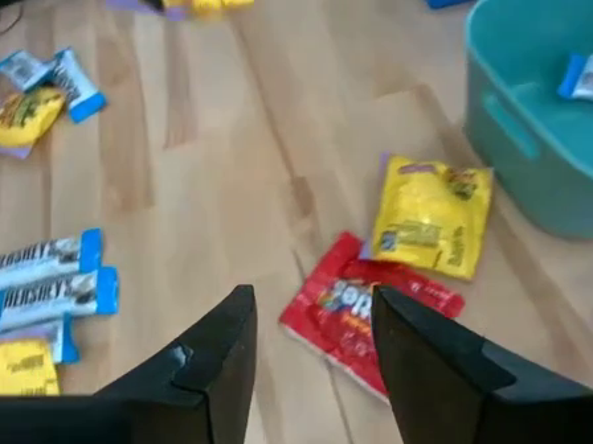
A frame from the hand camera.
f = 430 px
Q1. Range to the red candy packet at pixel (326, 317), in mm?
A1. 254 mm.

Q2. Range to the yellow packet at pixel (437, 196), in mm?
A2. 259 mm.

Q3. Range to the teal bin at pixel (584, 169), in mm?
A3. 184 mm.

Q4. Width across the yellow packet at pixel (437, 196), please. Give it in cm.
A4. Maybe 6.3 cm.

